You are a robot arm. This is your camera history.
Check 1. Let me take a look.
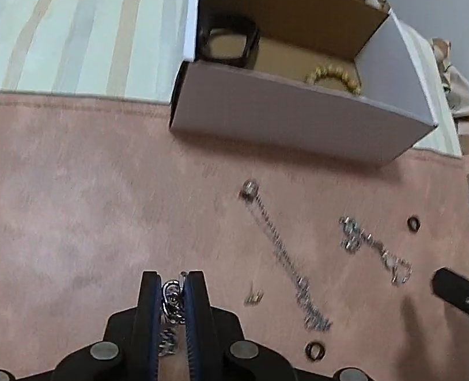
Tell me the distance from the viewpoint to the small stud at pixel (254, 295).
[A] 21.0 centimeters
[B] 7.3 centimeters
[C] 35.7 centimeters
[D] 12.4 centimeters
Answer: A
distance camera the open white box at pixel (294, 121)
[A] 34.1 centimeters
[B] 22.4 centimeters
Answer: B
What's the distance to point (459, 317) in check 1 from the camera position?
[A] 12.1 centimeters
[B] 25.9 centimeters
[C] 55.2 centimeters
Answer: B
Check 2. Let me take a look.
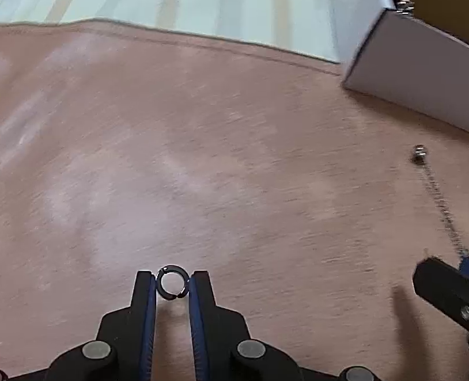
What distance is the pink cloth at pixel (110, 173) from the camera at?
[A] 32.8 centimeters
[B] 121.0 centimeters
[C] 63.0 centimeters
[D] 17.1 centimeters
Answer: D
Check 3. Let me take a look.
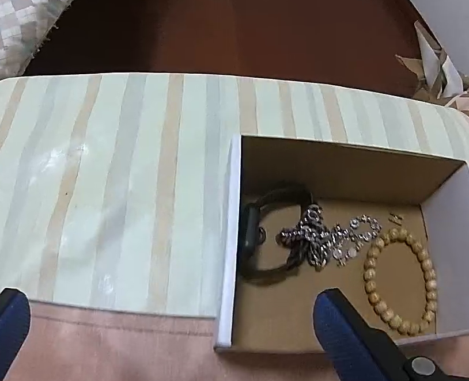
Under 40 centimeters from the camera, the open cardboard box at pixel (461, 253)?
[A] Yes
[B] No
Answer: A
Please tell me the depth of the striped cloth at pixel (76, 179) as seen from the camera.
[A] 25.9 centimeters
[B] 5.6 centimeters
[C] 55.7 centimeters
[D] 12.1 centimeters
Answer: A
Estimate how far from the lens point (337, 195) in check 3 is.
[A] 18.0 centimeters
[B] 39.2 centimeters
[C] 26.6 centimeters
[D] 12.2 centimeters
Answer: C
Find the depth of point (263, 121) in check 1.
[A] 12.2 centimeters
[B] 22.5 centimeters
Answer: B
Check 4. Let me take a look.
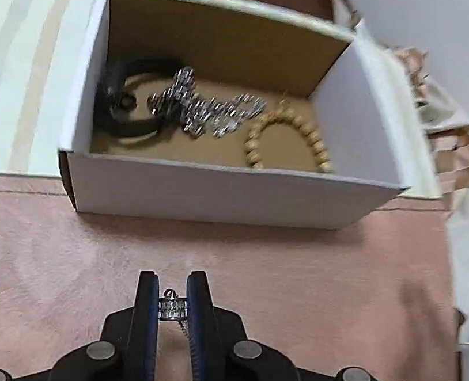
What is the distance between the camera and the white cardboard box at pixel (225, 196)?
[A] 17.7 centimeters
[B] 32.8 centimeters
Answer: A
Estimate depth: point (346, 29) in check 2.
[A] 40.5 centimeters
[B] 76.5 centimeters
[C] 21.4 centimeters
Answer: C
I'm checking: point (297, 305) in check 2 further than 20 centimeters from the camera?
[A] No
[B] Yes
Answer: A
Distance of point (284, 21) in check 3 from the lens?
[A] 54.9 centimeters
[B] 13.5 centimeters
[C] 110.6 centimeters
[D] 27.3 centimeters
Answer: C
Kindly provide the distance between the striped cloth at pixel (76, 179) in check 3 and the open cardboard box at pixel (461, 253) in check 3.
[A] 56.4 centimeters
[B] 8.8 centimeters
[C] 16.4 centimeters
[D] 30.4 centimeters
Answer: D
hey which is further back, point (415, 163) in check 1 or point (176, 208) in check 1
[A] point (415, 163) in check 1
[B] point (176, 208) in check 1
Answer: A
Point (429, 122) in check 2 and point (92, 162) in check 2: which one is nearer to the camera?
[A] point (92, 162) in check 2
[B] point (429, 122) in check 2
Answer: A
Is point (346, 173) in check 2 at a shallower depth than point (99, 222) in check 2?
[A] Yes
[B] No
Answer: B
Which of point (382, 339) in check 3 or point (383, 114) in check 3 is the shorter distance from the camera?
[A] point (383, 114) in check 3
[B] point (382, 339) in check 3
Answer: B
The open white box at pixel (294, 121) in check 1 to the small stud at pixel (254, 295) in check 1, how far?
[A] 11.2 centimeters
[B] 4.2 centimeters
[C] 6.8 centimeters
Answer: A
